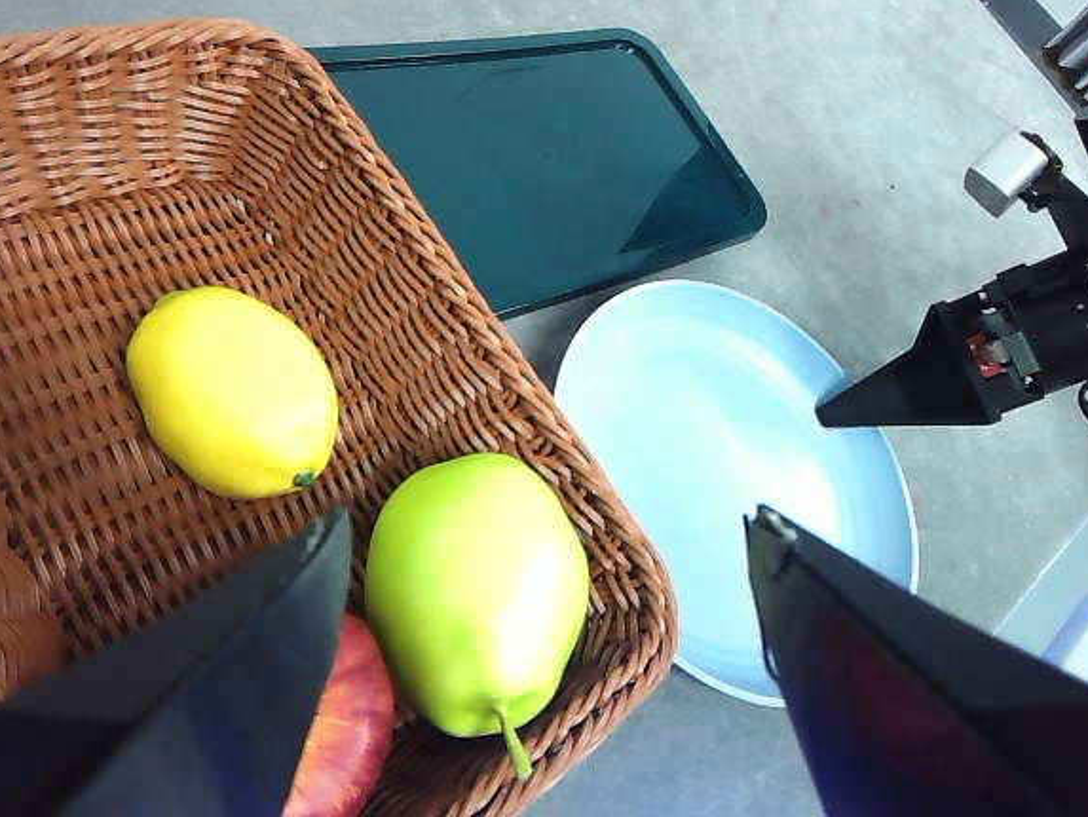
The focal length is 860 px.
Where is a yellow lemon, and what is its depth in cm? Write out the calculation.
Position in the image: (230, 390)
Endpoints: (151, 310), (318, 477)
Size in pixels = sqrt((318 - 151)^2 + (477 - 310)^2) = 236 px
Real size ≈ 7.6 cm
Depth = focal length * real size / size in pixels = 860 * 7.6 / 236 = 27.7 cm
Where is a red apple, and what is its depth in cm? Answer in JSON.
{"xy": [338, 724], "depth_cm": 5.6}
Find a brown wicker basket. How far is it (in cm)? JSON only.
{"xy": [407, 268], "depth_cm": 33.0}
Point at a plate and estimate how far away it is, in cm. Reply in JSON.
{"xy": [728, 456], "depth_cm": 42.6}
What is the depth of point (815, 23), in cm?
70.4
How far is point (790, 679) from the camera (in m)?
0.101
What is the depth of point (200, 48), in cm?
33.3
